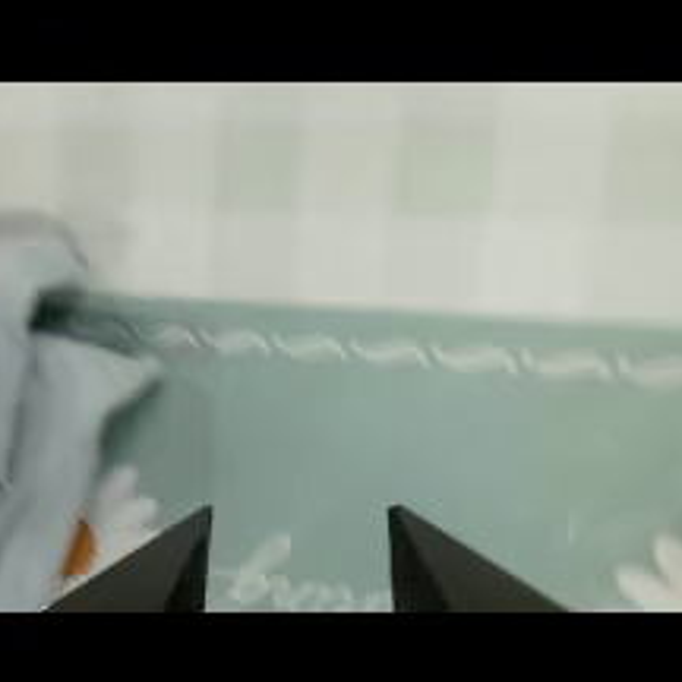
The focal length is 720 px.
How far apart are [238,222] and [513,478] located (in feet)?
0.54

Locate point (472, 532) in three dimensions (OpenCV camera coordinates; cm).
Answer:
(5.7, 8.4, 31.6)

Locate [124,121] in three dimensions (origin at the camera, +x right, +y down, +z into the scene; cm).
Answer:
(-10.0, -10.1, 33.5)

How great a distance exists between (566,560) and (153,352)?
0.21 meters

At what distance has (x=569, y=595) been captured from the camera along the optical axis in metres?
0.31

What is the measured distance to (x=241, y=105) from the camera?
0.32 metres

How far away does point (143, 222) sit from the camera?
338mm

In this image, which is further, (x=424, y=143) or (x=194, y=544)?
(x=424, y=143)

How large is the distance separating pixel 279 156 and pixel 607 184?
5.28 inches

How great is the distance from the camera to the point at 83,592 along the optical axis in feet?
0.43

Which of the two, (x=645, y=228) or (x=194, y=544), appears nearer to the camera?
(x=194, y=544)

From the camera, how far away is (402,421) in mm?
318

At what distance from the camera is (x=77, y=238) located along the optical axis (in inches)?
13.64

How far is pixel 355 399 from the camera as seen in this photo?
0.32 m

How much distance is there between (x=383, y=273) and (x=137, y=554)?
18.8 cm

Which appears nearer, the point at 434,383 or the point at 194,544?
the point at 194,544

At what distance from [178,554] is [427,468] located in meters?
0.18

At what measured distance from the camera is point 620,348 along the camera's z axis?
0.29 metres

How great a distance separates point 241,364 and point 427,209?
108 mm

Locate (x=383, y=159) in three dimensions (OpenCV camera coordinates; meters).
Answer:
(0.018, -0.076, 0.310)

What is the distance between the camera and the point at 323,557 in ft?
1.10
